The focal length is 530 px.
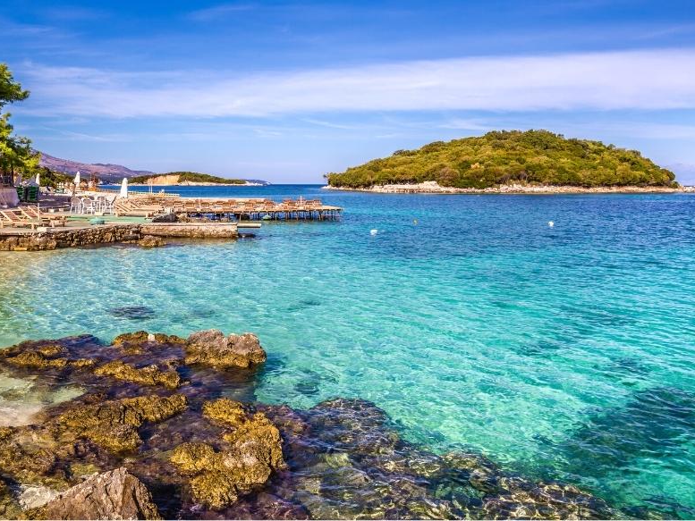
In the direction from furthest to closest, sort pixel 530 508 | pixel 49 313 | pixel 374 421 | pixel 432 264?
1. pixel 432 264
2. pixel 49 313
3. pixel 374 421
4. pixel 530 508

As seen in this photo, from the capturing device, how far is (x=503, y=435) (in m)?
7.59

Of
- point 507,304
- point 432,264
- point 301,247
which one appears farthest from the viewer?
point 301,247

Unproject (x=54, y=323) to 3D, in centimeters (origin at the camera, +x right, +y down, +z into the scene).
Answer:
(-685, 148, 1207)

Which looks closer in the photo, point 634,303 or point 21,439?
point 21,439

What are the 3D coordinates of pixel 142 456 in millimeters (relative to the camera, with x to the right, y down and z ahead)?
(-2443, 2335, 6224)

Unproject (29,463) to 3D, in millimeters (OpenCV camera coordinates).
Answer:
(-3566, 2275, 5769)

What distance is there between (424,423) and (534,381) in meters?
2.87

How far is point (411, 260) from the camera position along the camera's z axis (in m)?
24.4

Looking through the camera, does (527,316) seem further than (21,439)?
Yes

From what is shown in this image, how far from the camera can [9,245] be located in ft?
73.8

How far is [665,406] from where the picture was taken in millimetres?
8741

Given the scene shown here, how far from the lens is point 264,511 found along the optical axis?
5.32m

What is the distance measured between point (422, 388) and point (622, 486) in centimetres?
342

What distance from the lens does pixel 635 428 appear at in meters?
7.92

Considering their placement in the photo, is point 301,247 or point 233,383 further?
point 301,247

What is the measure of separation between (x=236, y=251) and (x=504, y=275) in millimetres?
12541

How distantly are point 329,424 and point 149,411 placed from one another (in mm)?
2500

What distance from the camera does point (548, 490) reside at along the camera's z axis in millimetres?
6127

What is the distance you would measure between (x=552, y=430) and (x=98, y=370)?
23.8 feet

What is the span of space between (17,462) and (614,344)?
11318 millimetres

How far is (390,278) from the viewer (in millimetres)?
19622

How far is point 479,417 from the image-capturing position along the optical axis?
8158mm
